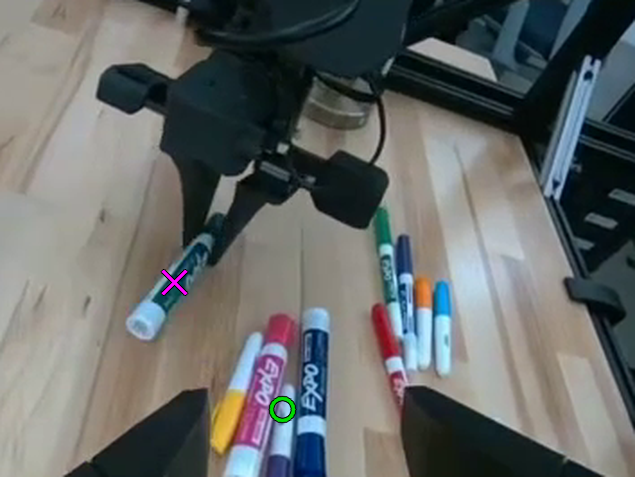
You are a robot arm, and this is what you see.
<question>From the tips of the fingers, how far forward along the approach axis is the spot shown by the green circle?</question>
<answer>I'd say 8in.</answer>
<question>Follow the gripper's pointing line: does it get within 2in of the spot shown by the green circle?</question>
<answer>Nope.</answer>
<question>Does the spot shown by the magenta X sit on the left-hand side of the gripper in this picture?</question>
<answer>Yep.</answer>
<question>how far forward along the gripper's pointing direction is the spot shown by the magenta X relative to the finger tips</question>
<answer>Roughly 10in ahead of the tips.</answer>
